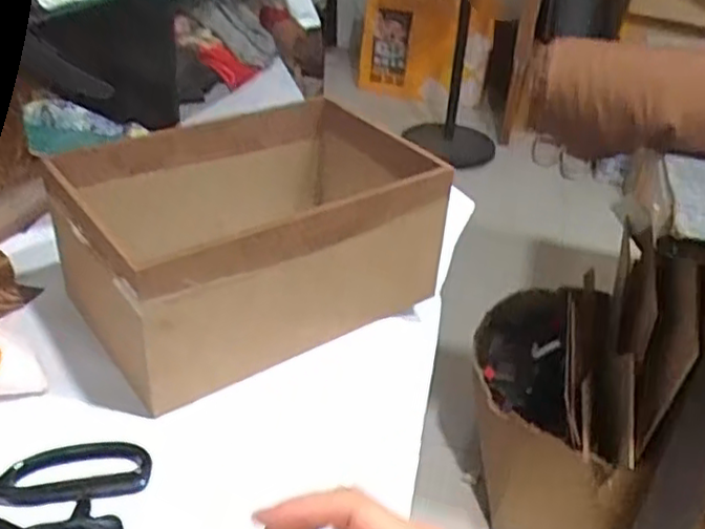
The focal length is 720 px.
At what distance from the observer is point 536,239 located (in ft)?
6.648

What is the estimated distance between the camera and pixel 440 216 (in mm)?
578

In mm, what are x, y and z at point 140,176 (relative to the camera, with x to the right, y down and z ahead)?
(-172, -71, 583)

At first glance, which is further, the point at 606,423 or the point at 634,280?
the point at 634,280

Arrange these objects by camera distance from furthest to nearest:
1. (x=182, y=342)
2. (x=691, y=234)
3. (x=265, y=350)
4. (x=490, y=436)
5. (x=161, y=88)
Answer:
1. (x=161, y=88)
2. (x=490, y=436)
3. (x=691, y=234)
4. (x=265, y=350)
5. (x=182, y=342)

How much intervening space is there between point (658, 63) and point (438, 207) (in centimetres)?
38.6

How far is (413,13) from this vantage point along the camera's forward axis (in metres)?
2.652

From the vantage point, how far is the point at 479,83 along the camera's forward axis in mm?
2611

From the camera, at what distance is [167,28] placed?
4.163 feet

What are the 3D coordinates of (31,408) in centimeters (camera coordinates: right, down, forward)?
(-21.8, 9.8, 49.0)

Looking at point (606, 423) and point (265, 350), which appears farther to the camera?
point (606, 423)

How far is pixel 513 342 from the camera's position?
1.356 m

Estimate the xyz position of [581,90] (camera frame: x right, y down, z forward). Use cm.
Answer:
(26.7, -20.2, 84.0)

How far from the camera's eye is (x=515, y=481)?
4.044ft

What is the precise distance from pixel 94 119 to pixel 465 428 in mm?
874

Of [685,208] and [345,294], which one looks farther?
[685,208]

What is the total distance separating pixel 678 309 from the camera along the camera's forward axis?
3.002ft

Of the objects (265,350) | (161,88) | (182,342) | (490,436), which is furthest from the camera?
(161,88)

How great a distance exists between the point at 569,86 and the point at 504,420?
0.582 meters

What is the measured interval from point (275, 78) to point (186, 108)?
63.8 centimetres

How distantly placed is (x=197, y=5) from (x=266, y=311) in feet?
3.717

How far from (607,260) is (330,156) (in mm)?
1547

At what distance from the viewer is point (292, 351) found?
57.3 centimetres
